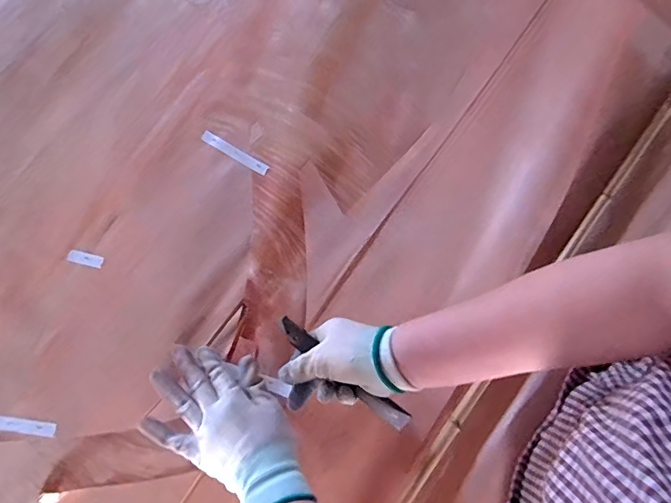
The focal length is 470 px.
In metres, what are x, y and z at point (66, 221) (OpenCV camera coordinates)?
(-0.312, -0.034, 0.535)

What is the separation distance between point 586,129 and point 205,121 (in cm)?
46.3

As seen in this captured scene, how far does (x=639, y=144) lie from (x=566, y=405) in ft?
1.183

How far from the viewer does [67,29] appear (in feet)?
1.981

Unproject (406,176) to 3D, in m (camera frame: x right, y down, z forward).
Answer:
(0.085, -0.090, 0.571)

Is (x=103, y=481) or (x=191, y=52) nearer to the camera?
(x=103, y=481)

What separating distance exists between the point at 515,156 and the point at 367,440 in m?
0.364

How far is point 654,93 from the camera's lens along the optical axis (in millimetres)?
610

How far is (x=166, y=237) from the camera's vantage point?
20.95 inches

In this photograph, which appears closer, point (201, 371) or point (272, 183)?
point (201, 371)

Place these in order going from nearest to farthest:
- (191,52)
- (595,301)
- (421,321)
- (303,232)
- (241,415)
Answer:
1. (595,301)
2. (421,321)
3. (241,415)
4. (303,232)
5. (191,52)

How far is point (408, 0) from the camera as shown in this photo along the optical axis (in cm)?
64.0

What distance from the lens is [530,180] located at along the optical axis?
0.550 meters

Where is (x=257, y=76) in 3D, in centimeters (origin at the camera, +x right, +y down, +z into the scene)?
(-9.9, -22.0, 59.4)

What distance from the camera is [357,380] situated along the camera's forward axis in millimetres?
420

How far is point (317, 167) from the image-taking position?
0.562 m

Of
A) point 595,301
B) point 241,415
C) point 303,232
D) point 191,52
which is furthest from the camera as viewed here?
point 191,52

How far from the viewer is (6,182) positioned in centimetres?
54.1

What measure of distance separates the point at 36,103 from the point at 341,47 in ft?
1.260

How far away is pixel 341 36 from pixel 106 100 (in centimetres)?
30.6

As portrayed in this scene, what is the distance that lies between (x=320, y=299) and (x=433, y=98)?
0.290m

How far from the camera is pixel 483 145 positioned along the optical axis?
1.867 feet

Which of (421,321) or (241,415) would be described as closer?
(421,321)
